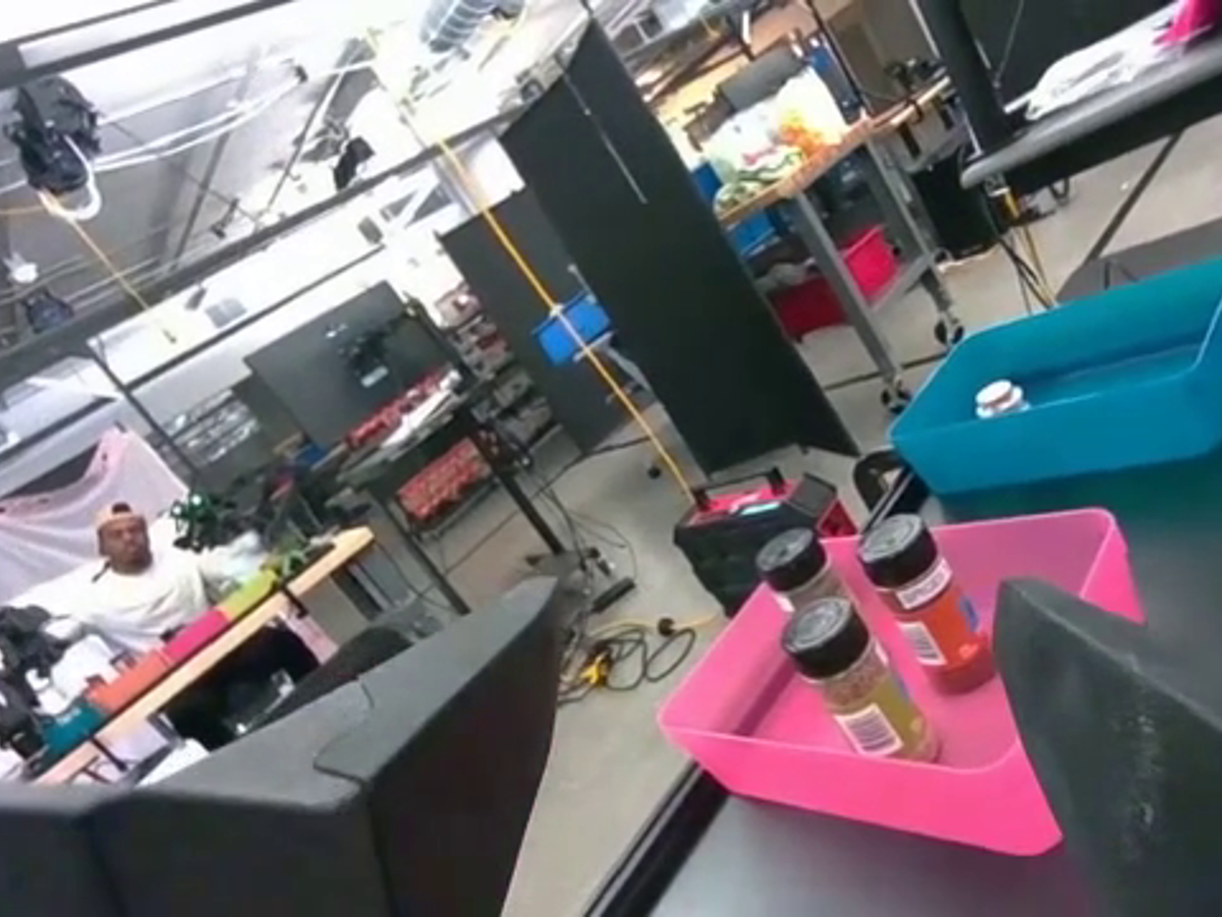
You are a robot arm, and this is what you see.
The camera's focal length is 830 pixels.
For someone facing the lens head-on, which arm, right or left, would have to reach across their body to touch the blue tray near (1126, 360)?

right

If a hand at the photo's centre retreats from the dark cap near (821, 638), does it go left or right?

left

Which way should the blue tray near (1126, 360) slide to reach the farther side edge of the photo, right or left?

left

If the robot kept only the right half of the image, would the dark cap near (821, 638) still be visible?

yes

